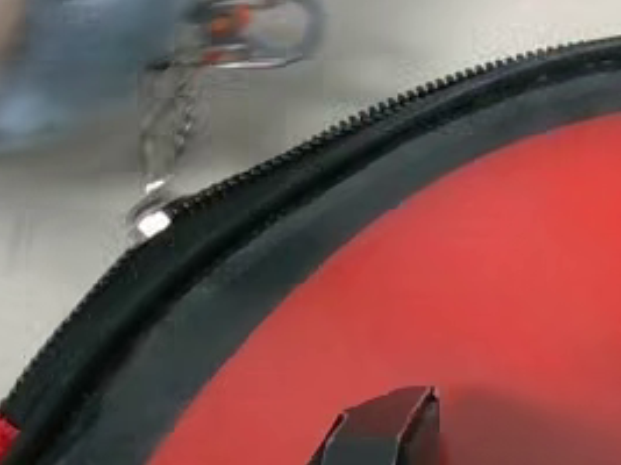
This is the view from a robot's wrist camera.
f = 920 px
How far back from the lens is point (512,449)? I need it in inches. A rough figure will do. ~4 in
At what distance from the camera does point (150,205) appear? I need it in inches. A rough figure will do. ~5 in
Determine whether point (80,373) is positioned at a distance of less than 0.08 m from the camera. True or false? False
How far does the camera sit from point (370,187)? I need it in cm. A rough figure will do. ~12 cm
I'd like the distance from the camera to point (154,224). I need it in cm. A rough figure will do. ~11 cm
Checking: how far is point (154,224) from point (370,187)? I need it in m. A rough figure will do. ~0.03 m
